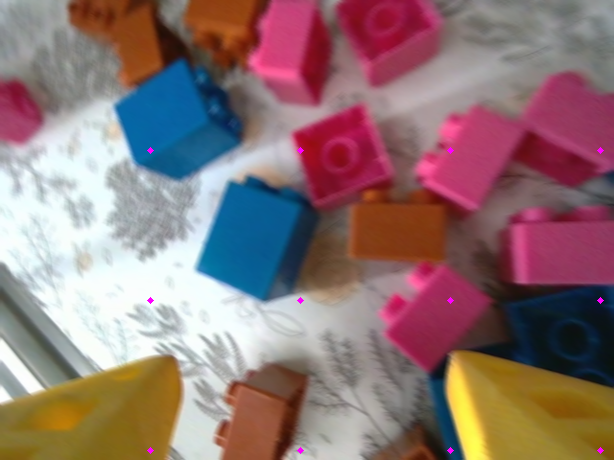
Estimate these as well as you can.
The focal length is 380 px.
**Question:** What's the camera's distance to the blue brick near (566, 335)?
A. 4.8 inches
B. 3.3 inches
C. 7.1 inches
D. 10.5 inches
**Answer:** A.

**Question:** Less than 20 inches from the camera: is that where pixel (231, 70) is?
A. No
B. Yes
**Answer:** B.

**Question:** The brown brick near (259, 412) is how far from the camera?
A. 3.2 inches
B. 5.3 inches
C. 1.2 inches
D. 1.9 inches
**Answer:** B.

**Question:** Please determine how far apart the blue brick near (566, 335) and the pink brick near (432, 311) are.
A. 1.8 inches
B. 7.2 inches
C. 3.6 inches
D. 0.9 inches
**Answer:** A.

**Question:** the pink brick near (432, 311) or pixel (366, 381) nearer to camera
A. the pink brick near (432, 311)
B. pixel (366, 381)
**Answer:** A.

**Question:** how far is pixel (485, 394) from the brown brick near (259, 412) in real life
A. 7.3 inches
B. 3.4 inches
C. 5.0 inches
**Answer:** B.

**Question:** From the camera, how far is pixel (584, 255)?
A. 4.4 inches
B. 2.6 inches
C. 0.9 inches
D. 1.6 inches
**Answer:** A.

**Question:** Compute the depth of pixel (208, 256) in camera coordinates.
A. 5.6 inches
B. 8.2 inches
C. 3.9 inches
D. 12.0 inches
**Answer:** A.

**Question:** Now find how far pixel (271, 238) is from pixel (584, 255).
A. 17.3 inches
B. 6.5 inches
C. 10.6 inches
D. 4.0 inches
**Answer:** D.

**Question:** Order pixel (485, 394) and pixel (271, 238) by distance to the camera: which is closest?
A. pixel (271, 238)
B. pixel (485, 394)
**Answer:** B.

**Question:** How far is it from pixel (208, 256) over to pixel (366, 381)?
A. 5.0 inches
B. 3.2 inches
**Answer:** B.

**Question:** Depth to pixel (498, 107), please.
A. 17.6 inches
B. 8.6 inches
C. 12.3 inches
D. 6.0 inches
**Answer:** D.

